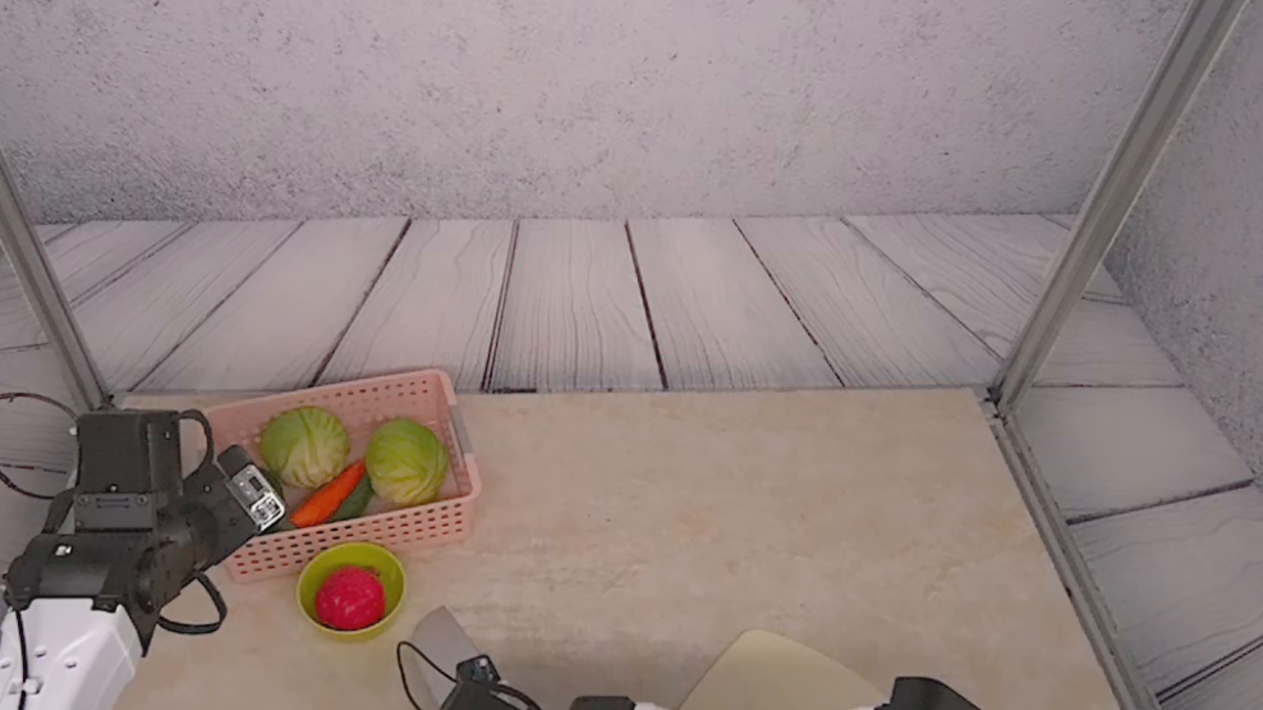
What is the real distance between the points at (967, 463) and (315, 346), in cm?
81.7
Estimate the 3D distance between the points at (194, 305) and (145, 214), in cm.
13.0
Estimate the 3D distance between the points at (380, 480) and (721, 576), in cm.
39.0
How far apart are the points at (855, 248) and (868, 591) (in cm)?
39.2
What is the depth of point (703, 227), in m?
1.09
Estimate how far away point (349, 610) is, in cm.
96.3
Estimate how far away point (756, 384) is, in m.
1.27
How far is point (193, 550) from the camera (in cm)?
67.7
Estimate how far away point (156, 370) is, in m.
1.25
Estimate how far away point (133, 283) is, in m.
1.15
